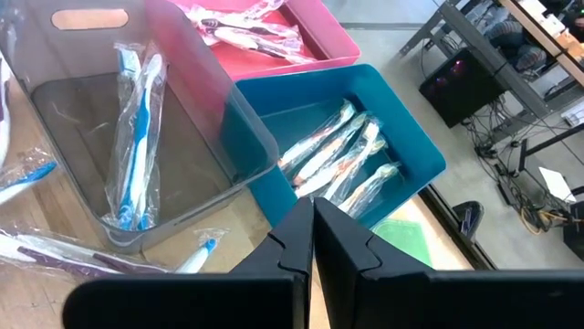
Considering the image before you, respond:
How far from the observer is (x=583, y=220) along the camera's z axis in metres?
2.417

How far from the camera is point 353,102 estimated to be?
0.458m

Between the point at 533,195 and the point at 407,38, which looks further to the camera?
the point at 407,38

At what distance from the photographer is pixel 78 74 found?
0.905 feet

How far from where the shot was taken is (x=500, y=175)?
252.0cm

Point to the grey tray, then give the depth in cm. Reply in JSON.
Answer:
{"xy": [182, 137], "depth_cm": 30.2}

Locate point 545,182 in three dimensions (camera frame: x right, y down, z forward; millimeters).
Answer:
(2243, 181, 2589)

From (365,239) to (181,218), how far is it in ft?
0.499

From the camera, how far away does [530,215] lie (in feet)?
7.853

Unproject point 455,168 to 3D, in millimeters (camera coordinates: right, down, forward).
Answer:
(1252, 51, 2242)

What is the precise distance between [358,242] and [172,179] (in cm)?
24.0

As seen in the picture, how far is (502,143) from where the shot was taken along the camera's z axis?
2.782 metres

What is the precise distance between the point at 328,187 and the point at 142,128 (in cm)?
20.5

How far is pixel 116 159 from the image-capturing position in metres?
0.236

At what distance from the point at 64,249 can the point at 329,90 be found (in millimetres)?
346

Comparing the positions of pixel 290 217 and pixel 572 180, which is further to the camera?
pixel 572 180

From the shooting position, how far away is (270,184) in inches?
10.63

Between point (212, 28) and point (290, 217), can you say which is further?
point (212, 28)
